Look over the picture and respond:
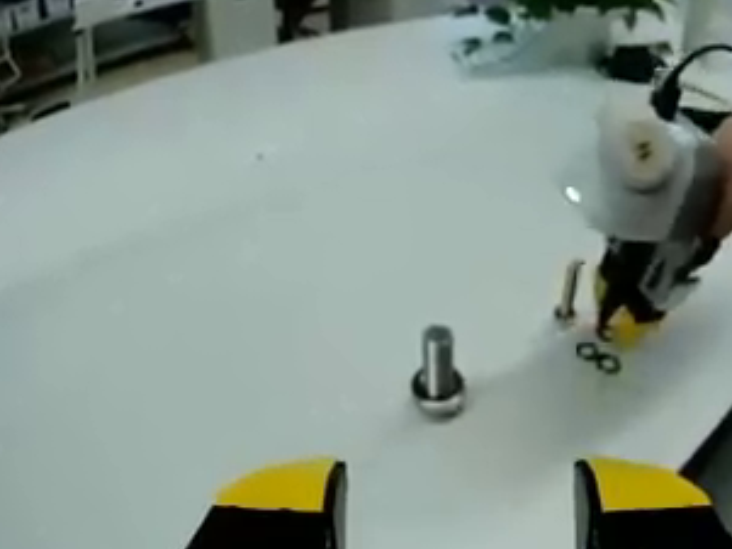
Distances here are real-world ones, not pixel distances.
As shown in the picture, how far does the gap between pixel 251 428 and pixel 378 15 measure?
3.60 meters

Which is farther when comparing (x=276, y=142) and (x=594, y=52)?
(x=594, y=52)

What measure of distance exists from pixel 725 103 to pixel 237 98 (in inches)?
36.12

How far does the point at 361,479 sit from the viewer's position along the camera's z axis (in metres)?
0.31

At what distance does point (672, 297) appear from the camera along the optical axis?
0.947 feet

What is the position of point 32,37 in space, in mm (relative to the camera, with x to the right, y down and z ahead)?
(-3382, -2158, 3874)

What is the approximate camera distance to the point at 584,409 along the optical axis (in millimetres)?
324

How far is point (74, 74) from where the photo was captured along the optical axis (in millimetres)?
4224

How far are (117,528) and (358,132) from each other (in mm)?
586

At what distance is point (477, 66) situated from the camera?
35.99 inches

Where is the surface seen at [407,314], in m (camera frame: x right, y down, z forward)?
(0.033, 0.033, 0.418)

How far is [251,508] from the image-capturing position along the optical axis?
9.0 cm

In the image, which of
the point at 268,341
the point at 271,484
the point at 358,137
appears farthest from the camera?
the point at 358,137

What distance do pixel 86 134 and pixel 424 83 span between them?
639 millimetres

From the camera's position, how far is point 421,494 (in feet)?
0.96

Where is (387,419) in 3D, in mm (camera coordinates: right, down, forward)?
(13, 98, 341)

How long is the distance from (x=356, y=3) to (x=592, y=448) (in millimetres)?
3815

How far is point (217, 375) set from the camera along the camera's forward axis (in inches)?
15.14

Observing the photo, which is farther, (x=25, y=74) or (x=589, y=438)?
(x=25, y=74)

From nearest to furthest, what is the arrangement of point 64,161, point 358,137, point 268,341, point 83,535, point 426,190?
point 83,535 → point 268,341 → point 426,190 → point 358,137 → point 64,161

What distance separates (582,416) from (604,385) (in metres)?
0.04

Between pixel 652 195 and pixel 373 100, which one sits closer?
pixel 652 195

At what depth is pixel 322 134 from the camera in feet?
2.34
